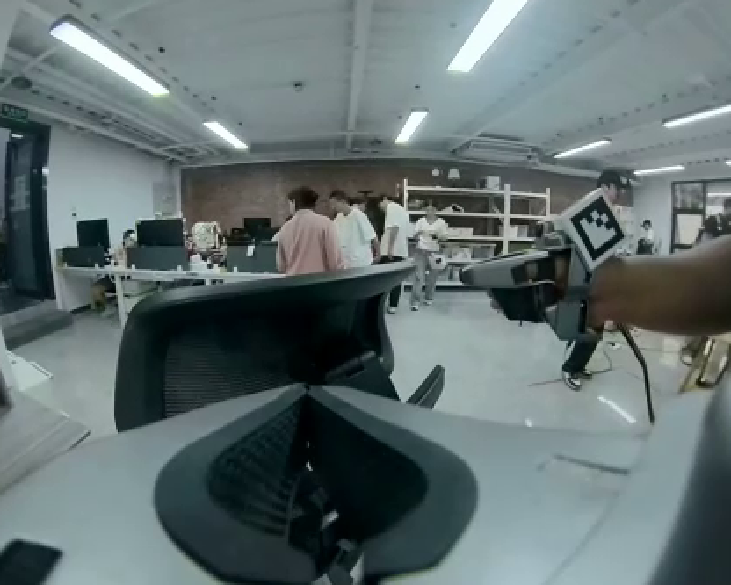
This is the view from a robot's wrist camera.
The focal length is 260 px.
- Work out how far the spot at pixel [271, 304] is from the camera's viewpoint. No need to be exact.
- 0.2 m from the camera.
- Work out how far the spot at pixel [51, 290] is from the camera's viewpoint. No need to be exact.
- 2.1 m from the camera.
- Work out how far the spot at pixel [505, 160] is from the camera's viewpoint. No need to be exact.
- 4.8 m from the camera.
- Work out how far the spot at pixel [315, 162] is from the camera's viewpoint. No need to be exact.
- 4.6 m from the camera.
